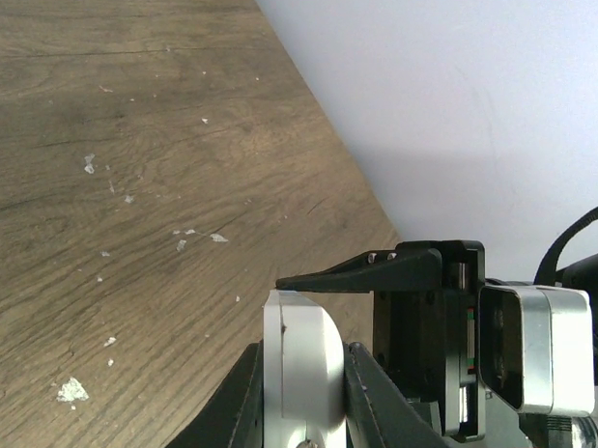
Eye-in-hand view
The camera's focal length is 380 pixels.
Camera-to-spot at pixel column 183, row 321 range? Answer in a sentence.
Answer:
The estimated depth of the spot at pixel column 183, row 321 from the camera is 36.0 centimeters.
What distance is the spot at pixel column 215, row 281 from the camera at? Answer in a sentence.
Answer:
In this image, the depth of the spot at pixel column 215, row 281 is roughly 40.5 centimeters.
Compute the norm of the vector from the spot at pixel column 405, row 171 to the spot at pixel column 215, row 281. Answer in a sentence.
Answer:
The straight-line distance between the spot at pixel column 405, row 171 and the spot at pixel column 215, row 281 is 50.5 centimeters.
